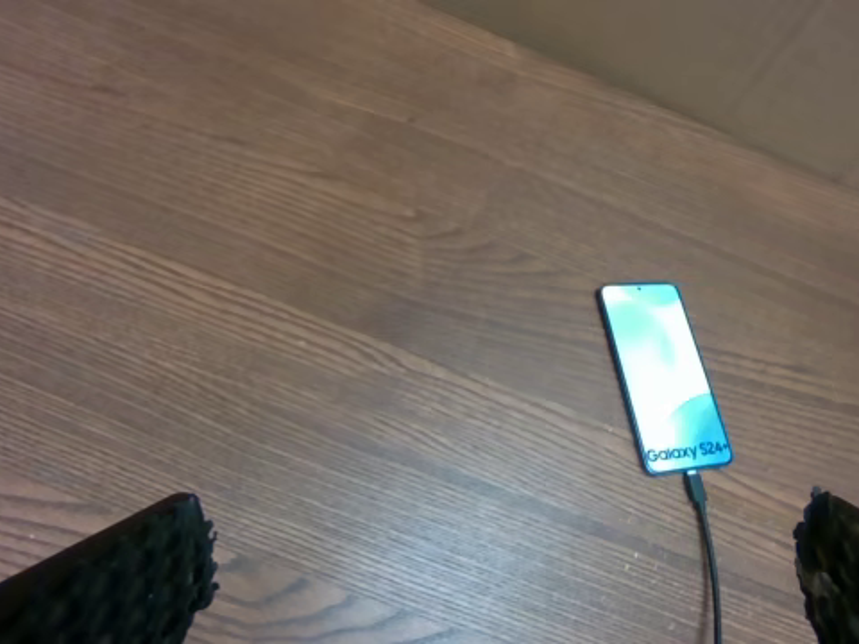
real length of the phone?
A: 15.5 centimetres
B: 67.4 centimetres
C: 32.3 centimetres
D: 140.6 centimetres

A

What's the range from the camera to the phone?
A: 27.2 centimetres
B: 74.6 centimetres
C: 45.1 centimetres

C

